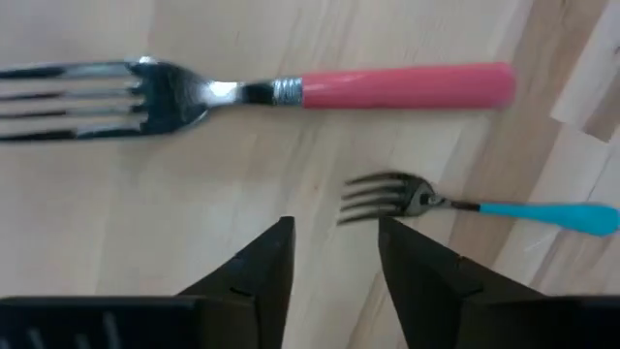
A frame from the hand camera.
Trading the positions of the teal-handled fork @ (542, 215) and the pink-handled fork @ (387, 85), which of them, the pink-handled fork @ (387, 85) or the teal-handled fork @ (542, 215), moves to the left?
The teal-handled fork.

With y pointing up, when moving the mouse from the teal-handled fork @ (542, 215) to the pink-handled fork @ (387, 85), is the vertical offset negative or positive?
Positive.

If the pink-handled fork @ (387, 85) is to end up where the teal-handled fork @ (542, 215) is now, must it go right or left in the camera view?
Right.

